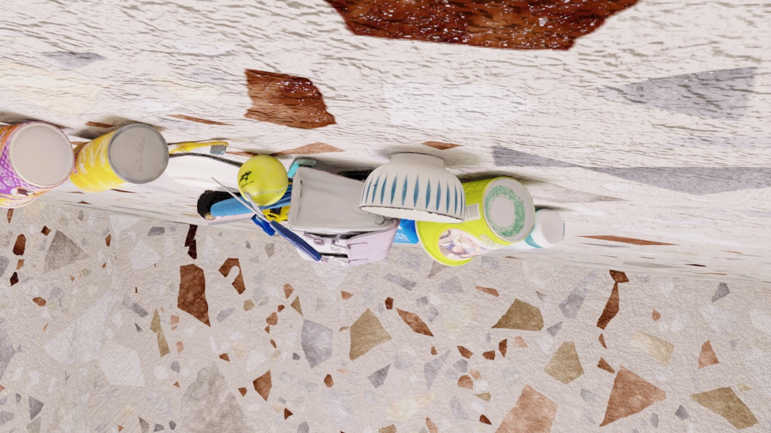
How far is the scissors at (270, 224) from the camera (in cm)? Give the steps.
Edges: (221, 183), (316, 260)
Actual span across the view ≈ 15.3 cm
Span in pixels = √((316 - 221)² + (260 - 183)²) = 122 px
Focal length ≈ 620 px
Depth = focal length · actual span / span in pixels = 620 · 15.3 / 122 = 77.8 cm
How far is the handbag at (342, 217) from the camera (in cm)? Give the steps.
Edges: (290, 205), (395, 234)
Actual span across the view ≈ 15.0 cm
Span in pixels = √((395 - 290)² + (234 - 205)²) = 109 px
Depth = focal length · actual span / span in pixels = 620 · 15.0 / 109 = 85.3 cm
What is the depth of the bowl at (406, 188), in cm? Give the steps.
Edges: (363, 187), (465, 198)
Actual span across the view ≈ 11.4 cm
Span in pixels = √((465 - 363)² + (198 - 187)²) = 103 px
Depth = focal length · actual span / span in pixels = 620 · 11.4 / 103 = 68.6 cm
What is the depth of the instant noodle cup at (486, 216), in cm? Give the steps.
Edges: (419, 242), (531, 196)
Actual span across the view ≈ 15.1 cm
Span in pixels = √((531 - 419)² + (242 - 196)²) = 121 px
Depth = focal length · actual span / span in pixels = 620 · 15.1 / 121 = 77.4 cm
